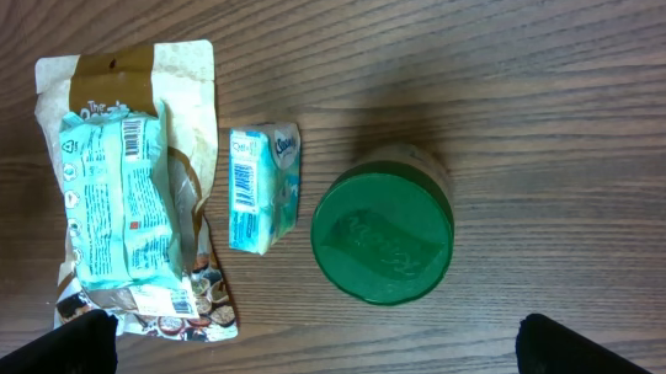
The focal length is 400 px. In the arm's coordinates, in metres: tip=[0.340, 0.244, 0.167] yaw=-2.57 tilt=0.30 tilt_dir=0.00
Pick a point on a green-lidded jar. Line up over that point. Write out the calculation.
Green-lidded jar: pixel (383, 214)
Spot straight below the gripper: (377, 213)
Gap right in the image ≈ 0.003 m
Gap up in the image ≈ -0.001 m
Image right, in the arm's axes = (cos(yaw), sin(yaw)) = (cos(-2.57), sin(-2.57)) = (-0.841, -0.541)
Image up, in the arm's axes = (-sin(yaw), cos(yaw)) = (0.541, -0.841)
Move = gap right · image right + gap up · image up = 0.003 · (-0.841, -0.541) + (-0.001) · (0.541, -0.841) = (-0.003, -0.001) m
New position = tip + move = (0.340, 0.244) + (-0.003, -0.001) = (0.337, 0.243) m
Length of the move = √((-0.003)² + (-0.001)²) = 0.003 m
Lined up to begin with (within 0.02 m)? 0.003 < 0.02, so yes
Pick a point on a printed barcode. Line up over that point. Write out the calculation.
Printed barcode: pixel (131, 124)
Spot straight below the gripper: (377, 213)
Gap right in the image ≈ -0.172 m
Gap up in the image ≈ 0.028 m
Image right, in the arm's axes = (cos(yaw), sin(yaw)) = (cos(-2.57), sin(-2.57)) = (-0.841, -0.541)
Image up, in the arm's axes = (-sin(yaw), cos(yaw)) = (0.541, -0.841)
Move = gap right · image right + gap up · image up = -0.172 · (-0.841, -0.541) + 0.028 · (0.541, -0.841) = (0.160, 0.070) m
New position = tip + move = (0.340, 0.244) + (0.160, 0.070) = (0.500, 0.314) m
Length of the move = √(0.160² + 0.070²) = 0.175 m
Lined up to begin with (within 0.02 m)? 0.175 ≥ 0.02, so no
